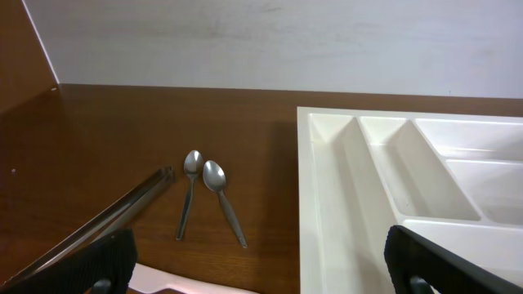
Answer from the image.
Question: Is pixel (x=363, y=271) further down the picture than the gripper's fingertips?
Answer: Yes.

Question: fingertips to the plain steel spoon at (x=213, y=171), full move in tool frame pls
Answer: Left 64 millimetres; down 109 millimetres; forward 227 millimetres.

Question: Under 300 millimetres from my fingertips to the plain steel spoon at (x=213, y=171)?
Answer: Yes.

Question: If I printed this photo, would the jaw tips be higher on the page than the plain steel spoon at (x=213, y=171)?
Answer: No.

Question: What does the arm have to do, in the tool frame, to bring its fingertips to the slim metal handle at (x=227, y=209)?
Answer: Left 42 millimetres; down 137 millimetres; forward 185 millimetres.

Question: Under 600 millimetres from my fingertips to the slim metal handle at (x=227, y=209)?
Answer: Yes.

